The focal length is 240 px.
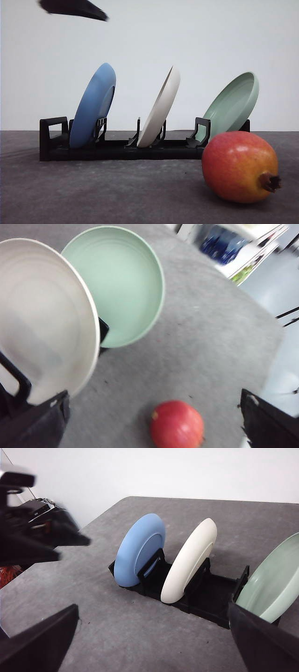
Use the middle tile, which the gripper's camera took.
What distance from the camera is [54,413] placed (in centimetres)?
10.4

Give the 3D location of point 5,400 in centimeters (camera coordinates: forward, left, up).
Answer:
(31.7, 18.9, -8.5)

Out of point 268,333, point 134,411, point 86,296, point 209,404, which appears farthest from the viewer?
point 268,333

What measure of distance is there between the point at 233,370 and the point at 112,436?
13.37 inches

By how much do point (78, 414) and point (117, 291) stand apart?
0.725ft

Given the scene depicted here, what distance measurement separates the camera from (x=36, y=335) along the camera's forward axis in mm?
340

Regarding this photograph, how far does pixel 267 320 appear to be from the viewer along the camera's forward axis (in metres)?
0.79

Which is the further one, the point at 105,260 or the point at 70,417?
the point at 105,260

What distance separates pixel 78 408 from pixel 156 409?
0.12 meters

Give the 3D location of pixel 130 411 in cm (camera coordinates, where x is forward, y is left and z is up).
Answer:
(40.3, 3.2, -12.9)

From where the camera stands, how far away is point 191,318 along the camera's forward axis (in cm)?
63.1

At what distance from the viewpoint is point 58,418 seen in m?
0.11

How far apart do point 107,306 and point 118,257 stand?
3.52 inches

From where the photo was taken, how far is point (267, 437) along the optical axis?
96 millimetres

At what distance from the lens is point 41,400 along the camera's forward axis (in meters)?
0.33

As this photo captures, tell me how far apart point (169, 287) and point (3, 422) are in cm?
50.5

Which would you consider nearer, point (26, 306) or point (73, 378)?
point (73, 378)

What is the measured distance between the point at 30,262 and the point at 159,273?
18.7 cm

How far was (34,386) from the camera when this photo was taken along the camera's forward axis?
34.1 centimetres

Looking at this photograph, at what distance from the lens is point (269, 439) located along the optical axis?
0.10m

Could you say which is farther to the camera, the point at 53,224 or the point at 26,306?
the point at 53,224

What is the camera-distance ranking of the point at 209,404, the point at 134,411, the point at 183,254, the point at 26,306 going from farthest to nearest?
the point at 183,254
the point at 209,404
the point at 134,411
the point at 26,306

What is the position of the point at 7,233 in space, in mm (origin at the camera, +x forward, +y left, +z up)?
(543, 314, 229)
